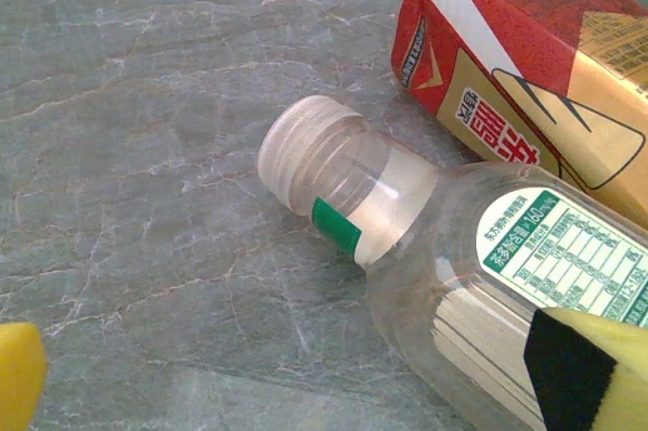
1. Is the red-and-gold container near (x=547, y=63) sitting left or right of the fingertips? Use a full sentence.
With the gripper as reference, the red-and-gold container near (x=547, y=63) sits to the right.
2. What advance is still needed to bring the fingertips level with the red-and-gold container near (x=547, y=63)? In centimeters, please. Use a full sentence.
Moving straight along its axis, the tool tip reaches the level of the red-and-gold container near (x=547, y=63) after 8 cm.
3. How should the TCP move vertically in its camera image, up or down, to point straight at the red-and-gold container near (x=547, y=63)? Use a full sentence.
From the wrist cam's viewpoint, getting the tool on the red-and-gold container near (x=547, y=63) means going up.
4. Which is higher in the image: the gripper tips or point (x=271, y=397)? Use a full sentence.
In the image, the gripper tips appear higher than point (x=271, y=397).
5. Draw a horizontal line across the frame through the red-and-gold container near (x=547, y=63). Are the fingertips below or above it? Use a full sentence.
In the frame, the fingertips are below the red-and-gold container near (x=547, y=63).
